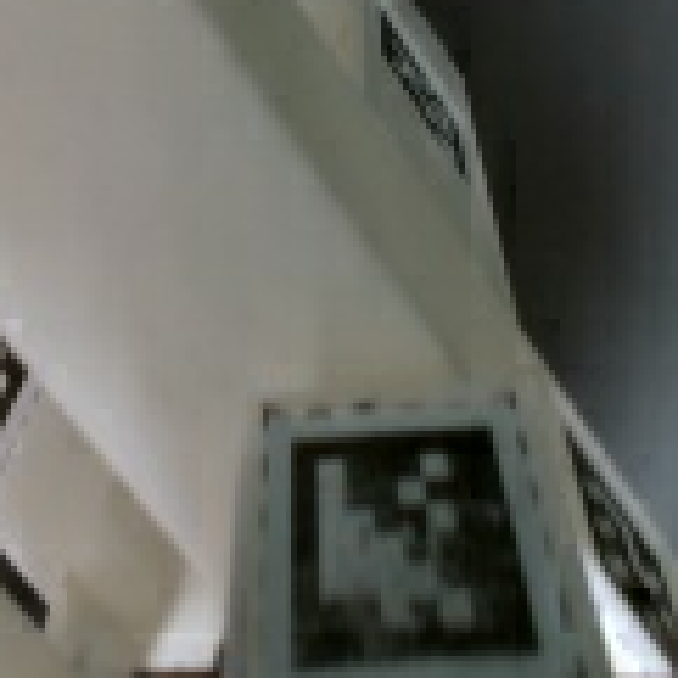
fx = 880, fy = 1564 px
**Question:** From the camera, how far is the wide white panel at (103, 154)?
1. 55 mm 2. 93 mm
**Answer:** 2

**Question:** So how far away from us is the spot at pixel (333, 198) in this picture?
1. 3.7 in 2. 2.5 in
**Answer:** 1

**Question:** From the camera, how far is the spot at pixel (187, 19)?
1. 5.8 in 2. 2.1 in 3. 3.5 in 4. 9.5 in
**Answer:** 3

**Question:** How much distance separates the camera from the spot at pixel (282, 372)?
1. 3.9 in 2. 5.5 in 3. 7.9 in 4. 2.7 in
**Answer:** 1

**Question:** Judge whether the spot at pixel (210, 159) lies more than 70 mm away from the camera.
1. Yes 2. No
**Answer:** 1

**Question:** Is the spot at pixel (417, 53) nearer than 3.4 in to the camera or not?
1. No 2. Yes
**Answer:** 1

